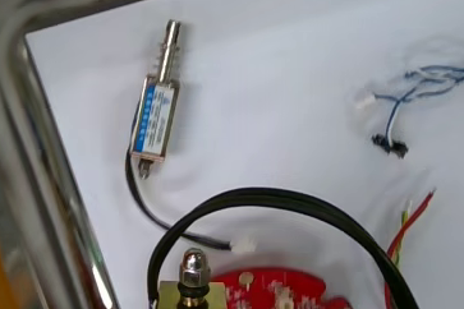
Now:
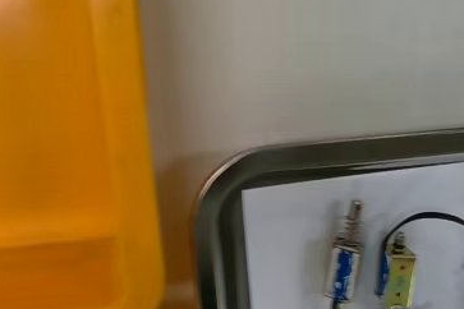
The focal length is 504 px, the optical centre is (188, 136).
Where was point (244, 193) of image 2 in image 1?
[31, 39]
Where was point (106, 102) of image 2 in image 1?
out of view
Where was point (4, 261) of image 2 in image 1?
out of view
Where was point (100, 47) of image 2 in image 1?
out of view
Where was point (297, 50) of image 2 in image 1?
out of view
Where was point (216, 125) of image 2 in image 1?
out of view
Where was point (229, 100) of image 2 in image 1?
out of view
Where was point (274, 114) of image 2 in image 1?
out of view
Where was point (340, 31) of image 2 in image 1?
out of view
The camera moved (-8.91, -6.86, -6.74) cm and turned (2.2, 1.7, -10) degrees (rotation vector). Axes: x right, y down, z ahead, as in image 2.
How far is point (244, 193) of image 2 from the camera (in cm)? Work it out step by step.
In image 1: (31, 39)
Lens distortion: small
Without the rotation = (31, 39) rotated by (-2.2, -1.7, 10) degrees = (33, 31)
Shift in x = 33 - 244 = -211 px
Pixels from centre = 33 - 188 = -155 px
Depth = (focal length * move right - pixels from centre * move ahead) / shift = (504 * (-8.91) - (-155) * (-6.74)) / (-211) = (-4490.64 - 1044.7) / (-211) = -5535.34 / (-211) = 26.2 cm
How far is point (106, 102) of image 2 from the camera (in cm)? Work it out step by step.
In image 1: out of view, so can't triangulate
Estimated depth: about 18.3 cm
